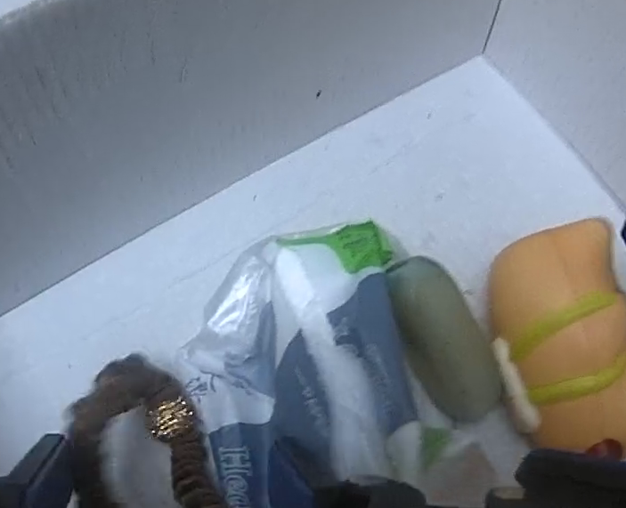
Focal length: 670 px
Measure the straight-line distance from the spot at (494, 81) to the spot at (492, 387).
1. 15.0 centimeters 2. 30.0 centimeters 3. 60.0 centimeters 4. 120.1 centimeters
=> 1. 15.0 centimeters
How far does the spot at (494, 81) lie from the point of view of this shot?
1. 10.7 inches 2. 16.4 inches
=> 1. 10.7 inches
